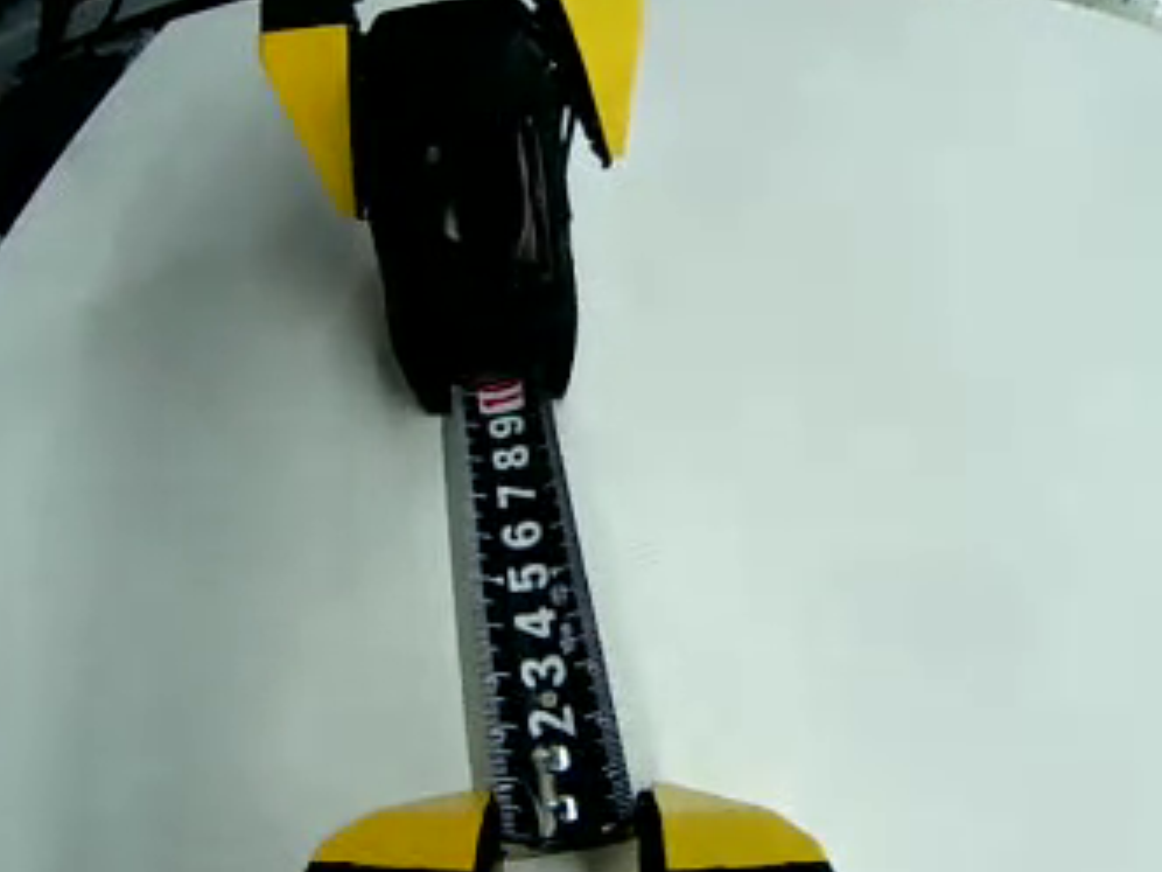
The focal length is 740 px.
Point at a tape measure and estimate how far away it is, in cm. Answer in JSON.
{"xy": [561, 786], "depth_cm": 11.5}
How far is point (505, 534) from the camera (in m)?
0.152
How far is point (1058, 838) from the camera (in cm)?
11.2
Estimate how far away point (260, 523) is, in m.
0.168
